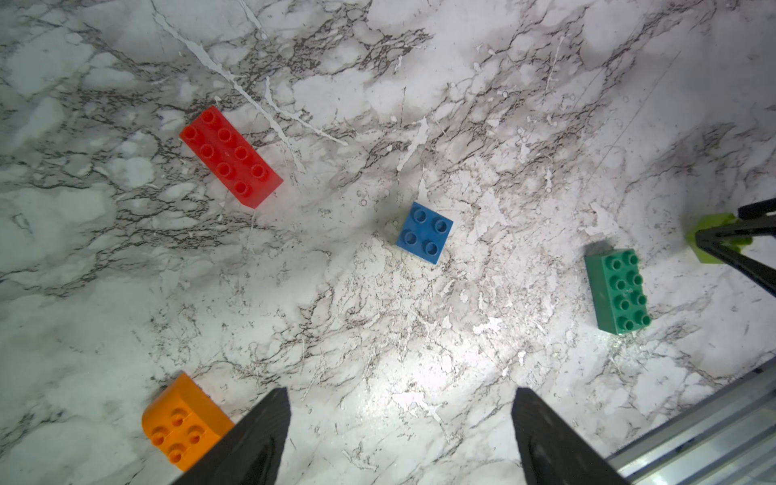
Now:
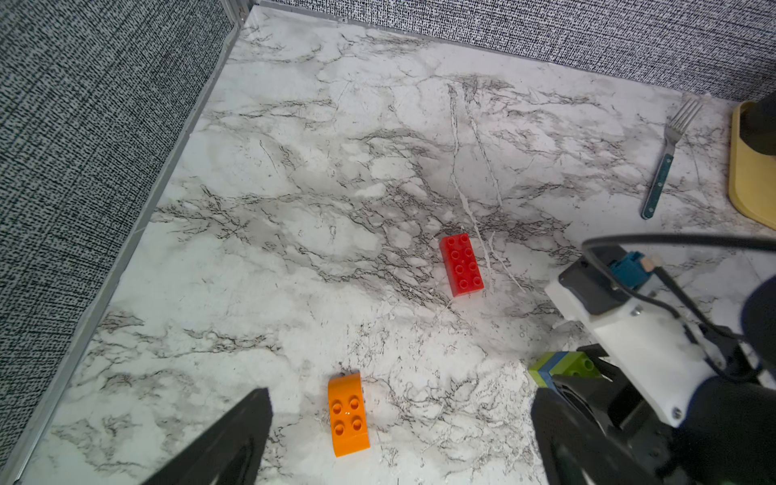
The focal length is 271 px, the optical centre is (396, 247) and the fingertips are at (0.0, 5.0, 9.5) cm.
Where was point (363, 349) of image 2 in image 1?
[173, 345]
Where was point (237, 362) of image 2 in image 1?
out of view
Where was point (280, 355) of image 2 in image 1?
[69, 419]
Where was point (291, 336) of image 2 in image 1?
[67, 389]
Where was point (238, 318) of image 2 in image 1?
out of view
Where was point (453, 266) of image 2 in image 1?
[214, 169]
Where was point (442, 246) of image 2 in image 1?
[191, 147]
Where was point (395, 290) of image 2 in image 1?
[170, 249]
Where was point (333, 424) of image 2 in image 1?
[169, 452]
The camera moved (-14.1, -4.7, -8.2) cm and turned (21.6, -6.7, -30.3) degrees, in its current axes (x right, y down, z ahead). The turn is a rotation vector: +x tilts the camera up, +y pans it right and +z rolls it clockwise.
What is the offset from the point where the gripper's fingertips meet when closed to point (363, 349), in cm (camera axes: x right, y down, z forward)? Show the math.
In image 1: (173, 345)
Lens distortion: small
With the camera's turn undone = (173, 345) rotated by (-21.6, 6.7, 30.3) degrees = (152, 325)
Disparity in x = 152 − 363 = -211 px
Pixels from centre = 152 − 396 = -244 px
Depth = (focal length × move right − pixels from centre × move ahead) / disparity = (271 × (-14.1) − (-244) × (-8.2)) / (-211) = (-3821.1 − 2000.8) / (-211) = -5821.9 / (-211) = 27.6 cm
Right of the camera ≈ -3.3 cm
Down from the camera ≈ 9.7 cm
From the fingertips = (right, down, depth) − fingertips = (-3.3, 9.7, 27.6) − (0.0, 5.0, 9.5) = (-3.3, 4.7, 18.1) cm
Between the fingers? no
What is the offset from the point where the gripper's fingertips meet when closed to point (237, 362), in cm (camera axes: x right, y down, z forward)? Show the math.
In image 1: out of view, so can't triangulate
Depth by eye ≈ 26.6 cm
Right of the camera ≈ -15.6 cm
Down from the camera ≈ 10.6 cm
From the fingertips = (right, down, depth) − fingertips = (-15.6, 10.6, 26.6) − (0.0, 5.0, 9.5) = (-15.6, 5.6, 17.1) cm
Between the fingers? no
